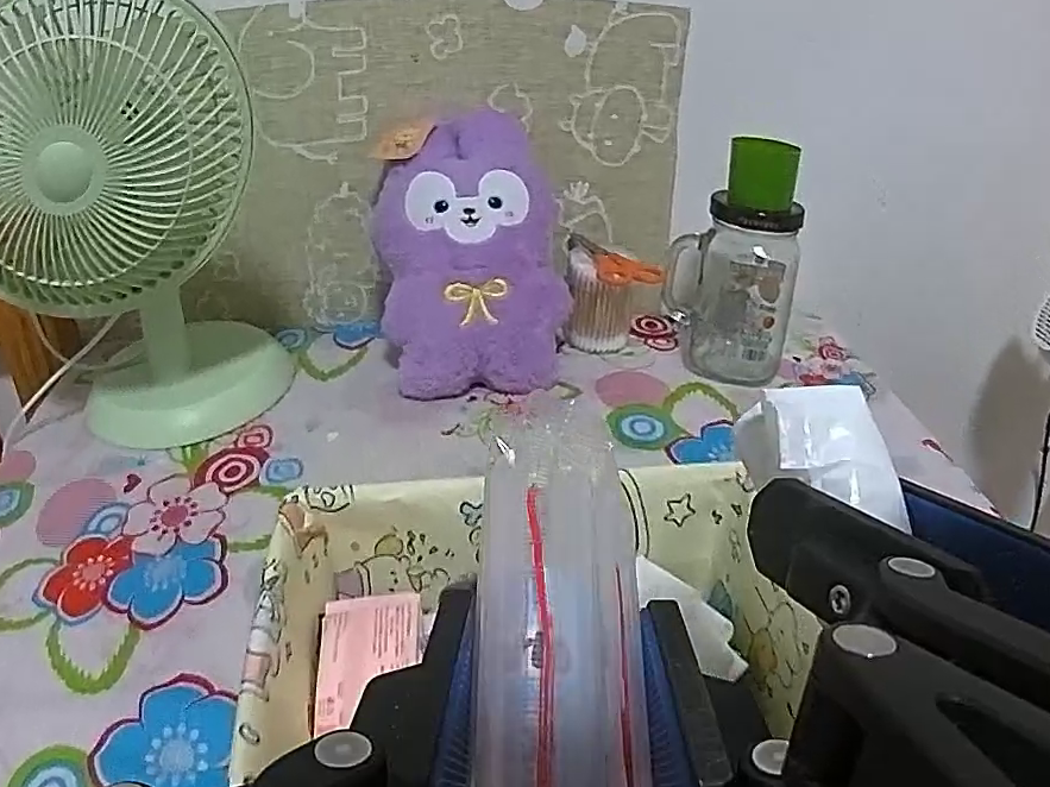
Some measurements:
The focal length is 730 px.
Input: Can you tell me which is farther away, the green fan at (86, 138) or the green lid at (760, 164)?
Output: The green lid.
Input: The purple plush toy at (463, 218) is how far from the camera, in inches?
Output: 20.0 inches.
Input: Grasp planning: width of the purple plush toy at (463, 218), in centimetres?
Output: 12.4 centimetres.
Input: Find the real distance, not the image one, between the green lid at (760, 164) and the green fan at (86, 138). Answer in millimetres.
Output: 433 millimetres.
